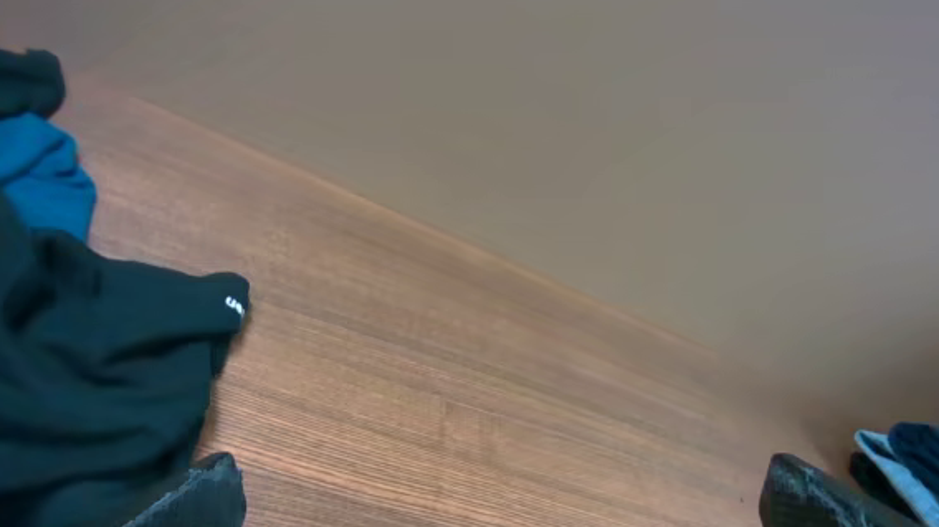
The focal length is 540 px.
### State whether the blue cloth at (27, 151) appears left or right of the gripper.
left

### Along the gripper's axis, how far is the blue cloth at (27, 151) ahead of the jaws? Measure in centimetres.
28.7

